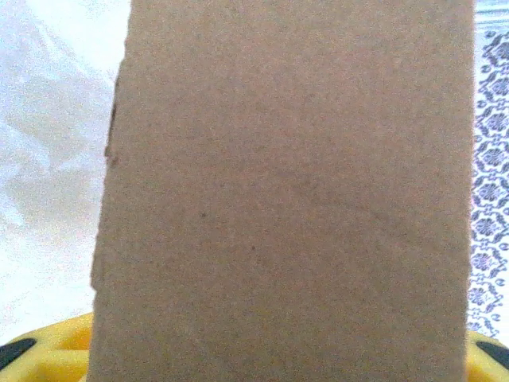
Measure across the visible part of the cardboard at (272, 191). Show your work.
Physical size: about 5.9 cm
Edge pixels: (105, 191), (469, 191)
Size in the image = 469 - 105 = 364 px
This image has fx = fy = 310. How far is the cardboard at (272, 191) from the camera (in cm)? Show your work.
Depth = focal length * physical size / size in the image = 310 * 5.9 / 364 = 5.0 cm
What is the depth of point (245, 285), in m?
0.05
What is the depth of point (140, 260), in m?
0.05
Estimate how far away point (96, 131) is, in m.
0.16
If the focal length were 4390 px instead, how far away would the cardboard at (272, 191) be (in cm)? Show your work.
Depth = focal length * physical size / size in the image = 4390 * 5.9 / 364 = 71.2 cm
